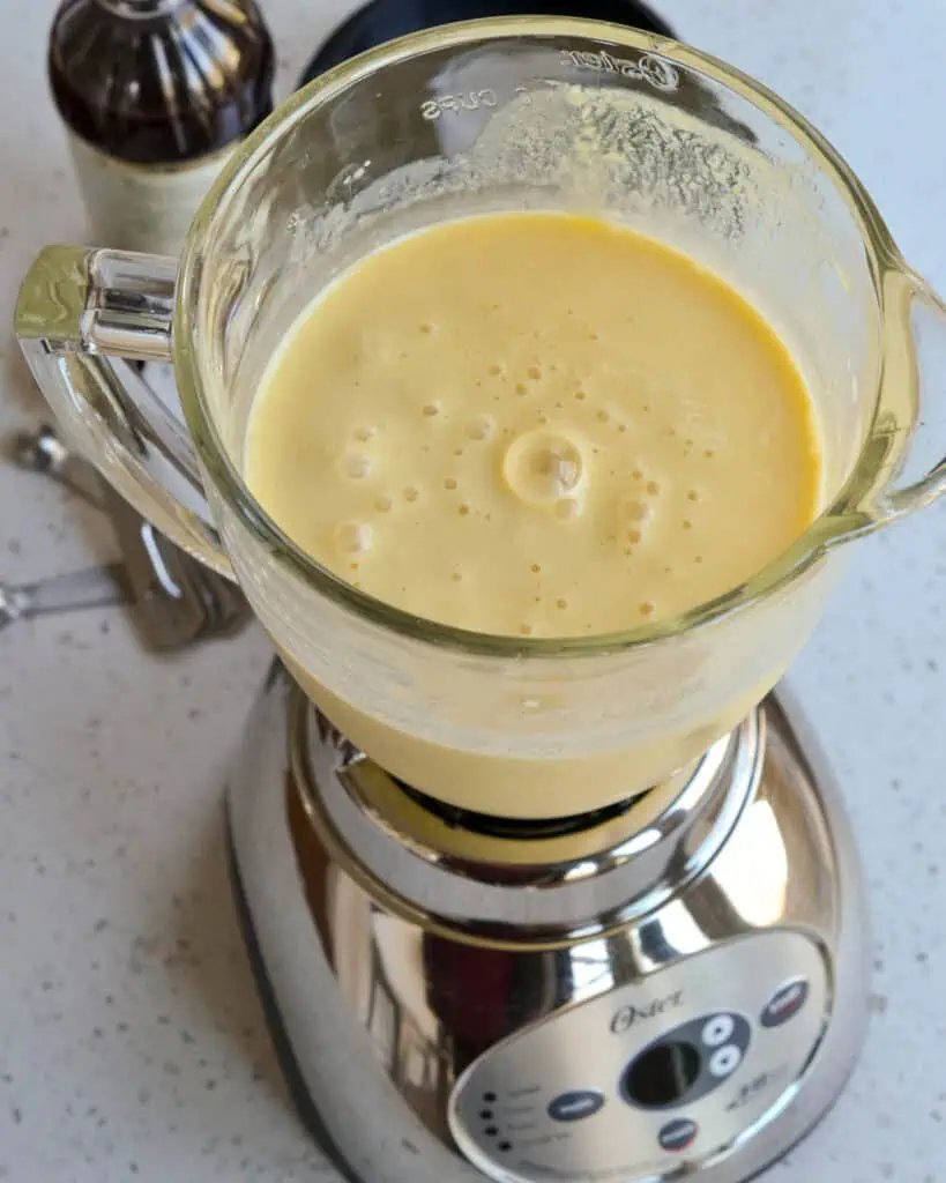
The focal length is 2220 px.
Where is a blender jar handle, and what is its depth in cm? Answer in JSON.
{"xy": [109, 391], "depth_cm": 47.6}
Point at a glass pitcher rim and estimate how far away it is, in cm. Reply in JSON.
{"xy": [380, 608], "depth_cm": 39.3}
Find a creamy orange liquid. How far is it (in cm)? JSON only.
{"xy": [534, 431], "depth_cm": 46.4}
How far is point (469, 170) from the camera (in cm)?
51.3
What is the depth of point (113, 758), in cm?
61.3
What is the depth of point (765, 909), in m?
0.504
